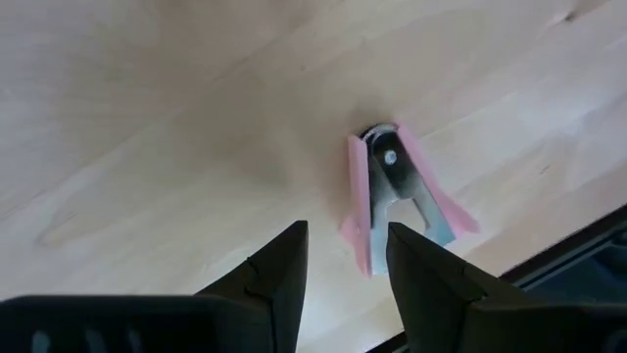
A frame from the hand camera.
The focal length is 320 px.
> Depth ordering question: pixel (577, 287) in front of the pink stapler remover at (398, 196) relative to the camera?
no
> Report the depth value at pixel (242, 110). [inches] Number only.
3.8
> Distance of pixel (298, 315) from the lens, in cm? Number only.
8.7
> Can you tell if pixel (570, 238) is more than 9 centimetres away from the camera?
yes
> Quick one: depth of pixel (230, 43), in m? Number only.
0.086
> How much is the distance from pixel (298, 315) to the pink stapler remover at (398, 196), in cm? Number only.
5.2
